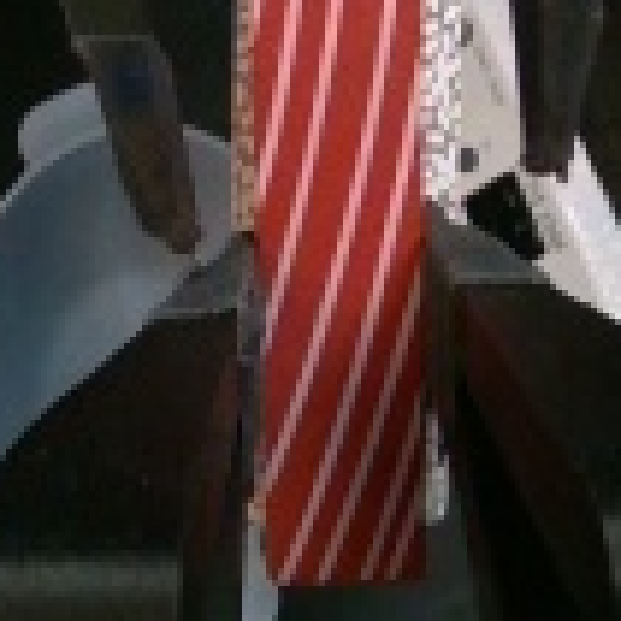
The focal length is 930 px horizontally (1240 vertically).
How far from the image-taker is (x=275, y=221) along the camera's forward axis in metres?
0.132

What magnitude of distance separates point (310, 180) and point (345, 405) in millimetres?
25

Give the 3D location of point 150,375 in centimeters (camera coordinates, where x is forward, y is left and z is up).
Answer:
(10.1, 1.7, -0.5)

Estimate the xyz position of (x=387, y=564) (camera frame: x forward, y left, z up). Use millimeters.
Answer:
(137, -11, -27)

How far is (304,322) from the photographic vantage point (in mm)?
134

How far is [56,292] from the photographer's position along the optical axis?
35.4 centimetres

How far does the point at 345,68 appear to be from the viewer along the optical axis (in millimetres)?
129

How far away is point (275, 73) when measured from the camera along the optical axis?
5.10 inches

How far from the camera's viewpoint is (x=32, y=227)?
341 mm

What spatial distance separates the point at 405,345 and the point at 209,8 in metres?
0.340

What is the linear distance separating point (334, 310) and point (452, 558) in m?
0.227

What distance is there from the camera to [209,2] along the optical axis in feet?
1.471

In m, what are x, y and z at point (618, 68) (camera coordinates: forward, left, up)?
(0.376, -0.126, 0.074)

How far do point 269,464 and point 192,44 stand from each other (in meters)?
0.327

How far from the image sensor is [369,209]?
5.17 inches

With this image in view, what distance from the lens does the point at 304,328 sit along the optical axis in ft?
0.439
